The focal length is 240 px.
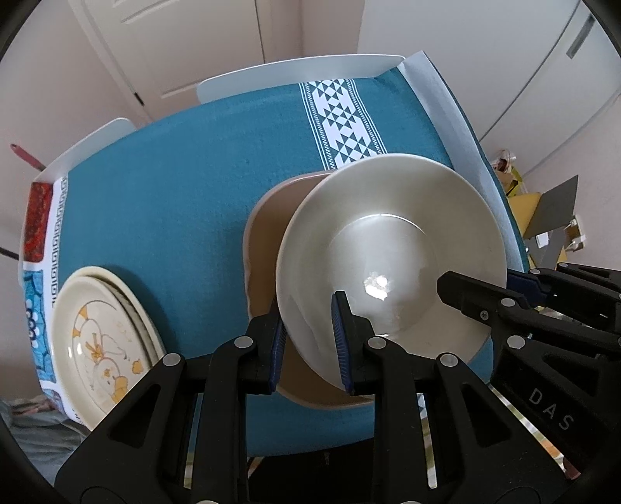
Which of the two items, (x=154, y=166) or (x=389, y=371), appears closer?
(x=389, y=371)

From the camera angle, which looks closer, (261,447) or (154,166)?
(261,447)

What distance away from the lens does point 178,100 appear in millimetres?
1007

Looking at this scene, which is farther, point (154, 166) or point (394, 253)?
point (154, 166)

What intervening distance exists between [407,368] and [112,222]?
0.316 meters

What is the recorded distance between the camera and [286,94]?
0.253 meters

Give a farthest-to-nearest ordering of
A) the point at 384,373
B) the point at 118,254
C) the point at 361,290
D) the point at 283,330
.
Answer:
1. the point at 118,254
2. the point at 361,290
3. the point at 283,330
4. the point at 384,373

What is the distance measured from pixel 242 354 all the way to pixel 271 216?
0.301 feet

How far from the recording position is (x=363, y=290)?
14.4cm

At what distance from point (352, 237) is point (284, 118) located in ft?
0.614

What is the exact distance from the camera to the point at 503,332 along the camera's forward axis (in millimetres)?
80

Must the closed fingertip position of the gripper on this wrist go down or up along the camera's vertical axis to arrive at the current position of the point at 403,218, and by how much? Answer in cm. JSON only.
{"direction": "up", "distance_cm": 5.4}

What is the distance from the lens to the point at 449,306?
13.2cm

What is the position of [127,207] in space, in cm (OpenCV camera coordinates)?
(-21.7, -4.7, 21.8)

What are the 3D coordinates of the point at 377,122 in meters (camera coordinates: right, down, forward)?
(0.079, -0.150, 0.250)

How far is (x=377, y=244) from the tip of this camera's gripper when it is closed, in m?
0.057

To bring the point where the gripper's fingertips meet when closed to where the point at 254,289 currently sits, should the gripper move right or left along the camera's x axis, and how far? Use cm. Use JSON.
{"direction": "left", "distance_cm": 3.3}

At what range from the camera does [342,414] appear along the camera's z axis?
17.4cm

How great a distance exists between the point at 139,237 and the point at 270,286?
180 mm

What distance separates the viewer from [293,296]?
11.4 cm

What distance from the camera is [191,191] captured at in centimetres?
22.5

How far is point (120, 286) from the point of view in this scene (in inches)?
6.47

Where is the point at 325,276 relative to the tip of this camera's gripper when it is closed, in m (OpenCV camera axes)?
(0.008, -0.018, 0.009)

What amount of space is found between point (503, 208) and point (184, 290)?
12.22 inches

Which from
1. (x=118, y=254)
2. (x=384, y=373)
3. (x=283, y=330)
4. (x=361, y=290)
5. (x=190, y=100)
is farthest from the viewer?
(x=190, y=100)

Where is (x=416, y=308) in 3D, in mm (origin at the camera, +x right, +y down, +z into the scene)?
(70, 40, 144)

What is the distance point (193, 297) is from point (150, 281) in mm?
54
